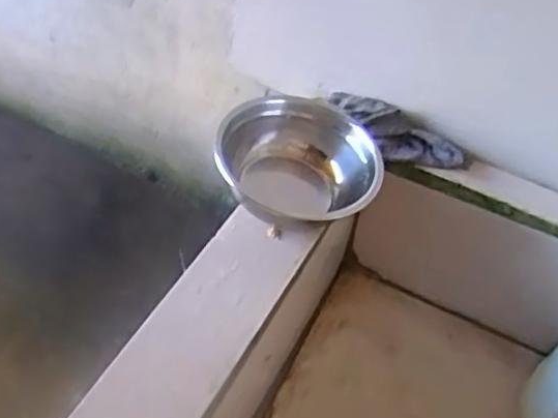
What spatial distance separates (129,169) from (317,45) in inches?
19.94

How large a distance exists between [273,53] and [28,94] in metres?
0.610

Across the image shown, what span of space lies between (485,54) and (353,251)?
33.7 centimetres

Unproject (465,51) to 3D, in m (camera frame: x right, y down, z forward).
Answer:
(0.231, -0.205, 0.866)

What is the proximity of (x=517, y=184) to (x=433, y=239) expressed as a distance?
0.414 ft

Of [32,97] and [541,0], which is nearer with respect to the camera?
[541,0]

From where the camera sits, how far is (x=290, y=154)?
83.1cm

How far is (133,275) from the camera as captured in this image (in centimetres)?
112.7

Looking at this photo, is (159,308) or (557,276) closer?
(159,308)

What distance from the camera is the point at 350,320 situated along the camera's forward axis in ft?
3.140

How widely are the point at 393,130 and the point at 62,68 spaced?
2.169ft

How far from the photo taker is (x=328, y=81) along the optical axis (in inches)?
37.96

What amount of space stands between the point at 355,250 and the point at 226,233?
1.017ft

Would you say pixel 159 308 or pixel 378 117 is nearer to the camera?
pixel 159 308

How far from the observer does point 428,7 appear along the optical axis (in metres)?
0.849

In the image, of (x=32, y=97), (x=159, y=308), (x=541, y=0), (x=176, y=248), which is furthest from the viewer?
(x=32, y=97)

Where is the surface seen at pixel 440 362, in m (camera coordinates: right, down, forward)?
(0.210, 0.207, 0.944)

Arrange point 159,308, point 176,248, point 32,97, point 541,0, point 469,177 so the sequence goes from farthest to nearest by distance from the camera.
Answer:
point 32,97, point 176,248, point 469,177, point 541,0, point 159,308

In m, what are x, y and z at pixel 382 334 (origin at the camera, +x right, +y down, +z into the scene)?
(0.137, 0.175, 0.955)

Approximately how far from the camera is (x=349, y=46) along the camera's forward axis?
3.032 ft

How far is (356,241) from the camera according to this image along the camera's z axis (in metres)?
0.995

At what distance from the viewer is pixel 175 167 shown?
1226 millimetres

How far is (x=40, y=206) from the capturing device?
3.958ft
